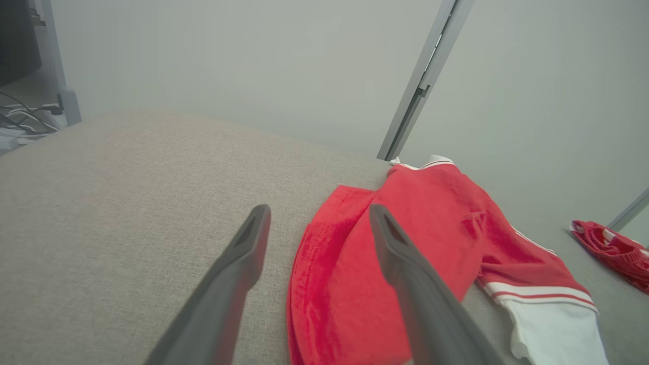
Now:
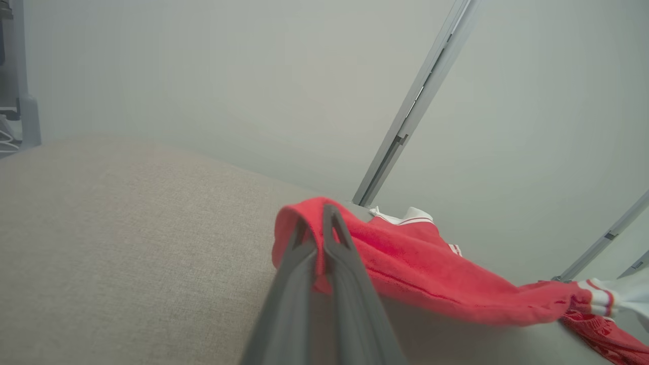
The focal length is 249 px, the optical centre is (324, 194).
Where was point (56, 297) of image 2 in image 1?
[112, 223]
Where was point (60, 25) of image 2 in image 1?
[84, 15]
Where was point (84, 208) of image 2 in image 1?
[127, 161]
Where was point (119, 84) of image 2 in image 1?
[144, 66]
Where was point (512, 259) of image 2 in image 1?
[549, 213]
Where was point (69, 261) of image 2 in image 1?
[119, 199]
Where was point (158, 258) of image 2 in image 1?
[193, 196]
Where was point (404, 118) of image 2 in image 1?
[424, 69]
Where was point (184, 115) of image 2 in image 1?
[206, 90]
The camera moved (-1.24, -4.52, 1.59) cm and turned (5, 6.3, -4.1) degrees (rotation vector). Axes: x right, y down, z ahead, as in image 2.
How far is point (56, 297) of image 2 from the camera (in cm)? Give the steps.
Match in image 1: (112, 223)
Lens distortion: too large to triangulate
Estimated depth ≈ 16.4 cm
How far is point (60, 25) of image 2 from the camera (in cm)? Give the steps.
Match in image 1: (84, 15)
Lens distortion: too large to triangulate
Estimated depth ≈ 50.5 cm
